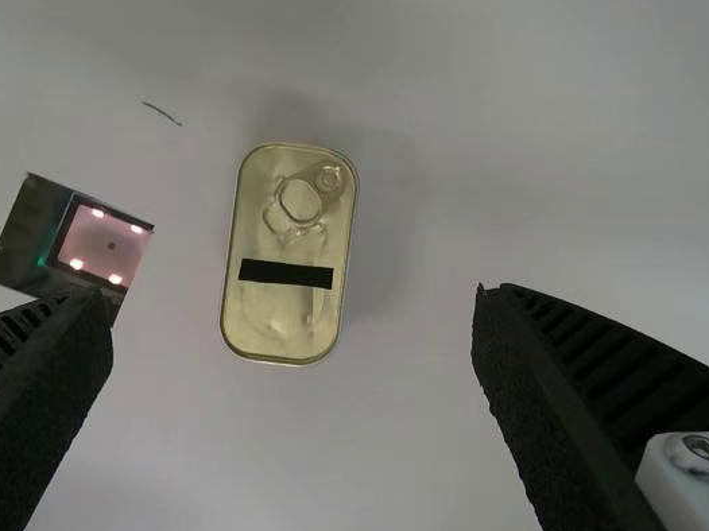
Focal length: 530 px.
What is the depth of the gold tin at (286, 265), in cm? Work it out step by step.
Actual span ≈ 10.1 cm
Opposite edges: (274, 363), (302, 145)
Span in pixels = √((302 − 274)² + (363 − 145)²) = 220 px
Distance from the camera = focal length × actual span ÷ span in pixels = 530 × 10.1 ÷ 220 = 24.3 cm
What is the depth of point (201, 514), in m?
0.290
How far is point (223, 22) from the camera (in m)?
0.283
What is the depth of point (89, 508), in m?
0.284
